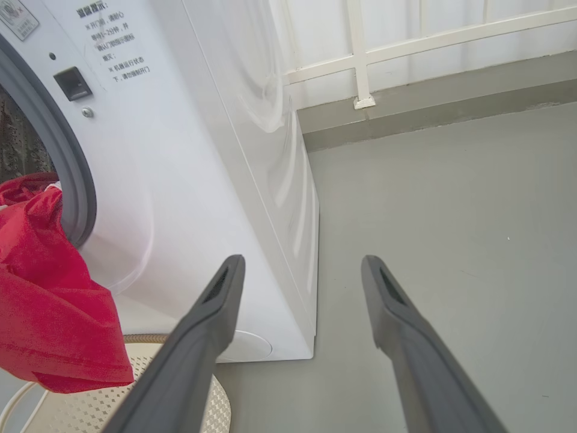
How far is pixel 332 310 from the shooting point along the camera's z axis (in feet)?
1.73

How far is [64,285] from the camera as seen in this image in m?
0.31

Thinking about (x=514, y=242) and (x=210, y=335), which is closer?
(x=210, y=335)

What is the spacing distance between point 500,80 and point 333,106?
0.54 m

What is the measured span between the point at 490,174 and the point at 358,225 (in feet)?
1.12

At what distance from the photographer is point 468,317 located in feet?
1.47

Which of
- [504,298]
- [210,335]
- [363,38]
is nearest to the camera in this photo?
[210,335]

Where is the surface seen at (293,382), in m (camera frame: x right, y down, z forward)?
(0.007, 0.262, 0.446)

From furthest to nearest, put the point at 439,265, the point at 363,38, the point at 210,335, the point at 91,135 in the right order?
the point at 363,38
the point at 439,265
the point at 91,135
the point at 210,335

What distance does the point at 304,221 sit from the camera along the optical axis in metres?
0.54

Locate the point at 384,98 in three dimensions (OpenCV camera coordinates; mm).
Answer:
(341, -420, 1083)

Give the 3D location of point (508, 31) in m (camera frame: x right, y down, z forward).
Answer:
(0.671, -0.565, 0.904)

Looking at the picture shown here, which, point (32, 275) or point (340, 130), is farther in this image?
point (340, 130)

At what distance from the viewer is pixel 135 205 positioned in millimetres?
291

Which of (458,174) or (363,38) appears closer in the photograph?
(458,174)

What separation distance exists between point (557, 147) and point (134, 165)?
914mm

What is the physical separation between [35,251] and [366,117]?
938mm

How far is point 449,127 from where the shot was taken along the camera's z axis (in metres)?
0.92

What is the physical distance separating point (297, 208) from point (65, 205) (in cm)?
30.5

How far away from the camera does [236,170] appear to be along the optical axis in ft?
0.87

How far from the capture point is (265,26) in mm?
462

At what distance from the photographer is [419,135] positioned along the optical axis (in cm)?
93.9

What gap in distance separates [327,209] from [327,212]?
1.1cm
